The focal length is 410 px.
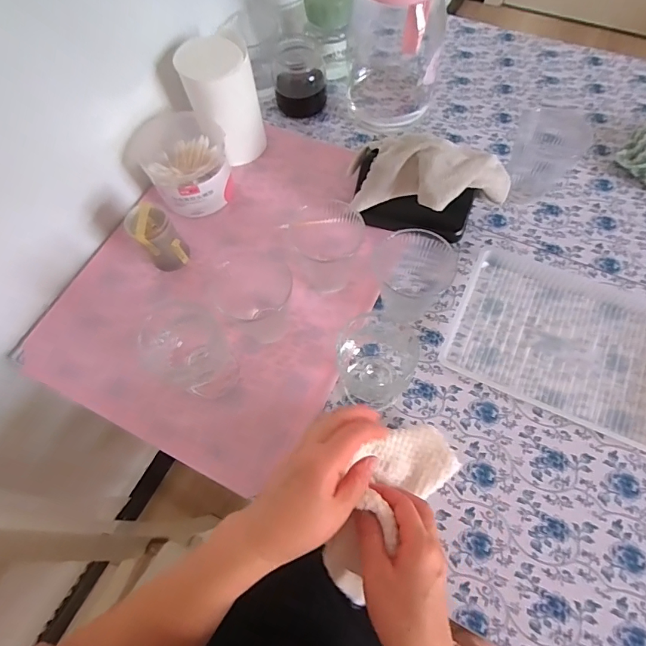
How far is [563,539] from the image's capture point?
36.9 cm

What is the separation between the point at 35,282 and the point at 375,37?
2.014 ft

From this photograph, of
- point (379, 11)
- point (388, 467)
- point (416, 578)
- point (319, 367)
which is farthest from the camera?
point (379, 11)

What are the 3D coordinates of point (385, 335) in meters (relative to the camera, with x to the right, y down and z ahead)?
(0.069, 0.014, 0.453)

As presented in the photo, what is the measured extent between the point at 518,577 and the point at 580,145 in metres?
0.533

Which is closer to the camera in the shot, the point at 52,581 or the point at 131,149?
the point at 52,581

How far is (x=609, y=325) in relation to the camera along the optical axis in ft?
1.472

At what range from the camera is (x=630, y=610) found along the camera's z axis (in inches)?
13.64

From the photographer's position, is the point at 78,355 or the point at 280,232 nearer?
the point at 78,355

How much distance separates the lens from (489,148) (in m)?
0.568

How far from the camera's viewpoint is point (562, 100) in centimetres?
59.9

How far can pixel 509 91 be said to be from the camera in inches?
24.20

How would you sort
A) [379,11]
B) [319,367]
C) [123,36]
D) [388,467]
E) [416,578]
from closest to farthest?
[416,578], [388,467], [319,367], [123,36], [379,11]

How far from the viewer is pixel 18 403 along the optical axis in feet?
1.761

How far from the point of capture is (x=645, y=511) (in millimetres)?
375

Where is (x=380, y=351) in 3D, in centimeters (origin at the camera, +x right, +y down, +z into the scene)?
(6.2, 3.1, 44.1)

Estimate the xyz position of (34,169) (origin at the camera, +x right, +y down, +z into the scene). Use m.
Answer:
(-0.306, -0.163, 0.438)

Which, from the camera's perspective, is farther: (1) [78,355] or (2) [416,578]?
(1) [78,355]

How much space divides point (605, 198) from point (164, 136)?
0.573 m

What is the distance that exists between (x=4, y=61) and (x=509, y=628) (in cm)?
65.2

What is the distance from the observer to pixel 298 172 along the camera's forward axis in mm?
572

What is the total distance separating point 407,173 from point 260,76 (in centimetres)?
32.4

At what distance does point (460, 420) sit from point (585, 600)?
0.174 meters
